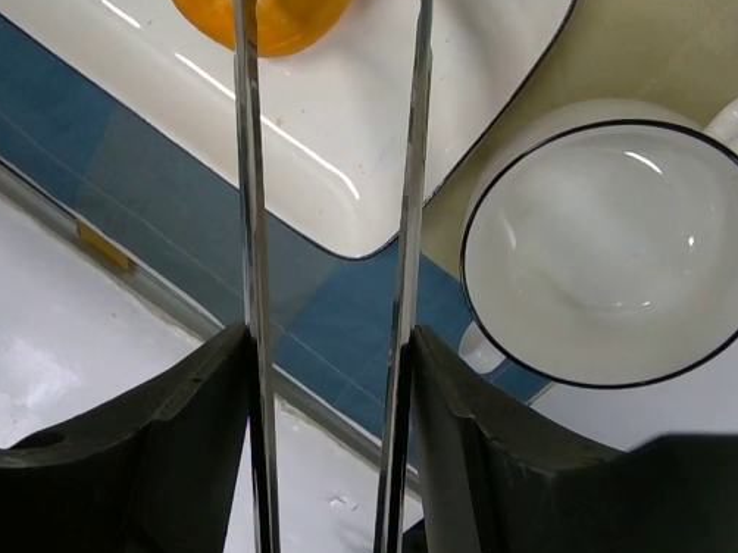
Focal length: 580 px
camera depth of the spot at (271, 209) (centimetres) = 25.9
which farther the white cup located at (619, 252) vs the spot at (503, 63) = white cup located at (619, 252)
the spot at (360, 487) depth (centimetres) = 35.1
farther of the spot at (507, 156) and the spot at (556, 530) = spot at (507, 156)
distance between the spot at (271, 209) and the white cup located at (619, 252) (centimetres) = 15.2
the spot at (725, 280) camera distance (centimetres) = 21.5
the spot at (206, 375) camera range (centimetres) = 10.4
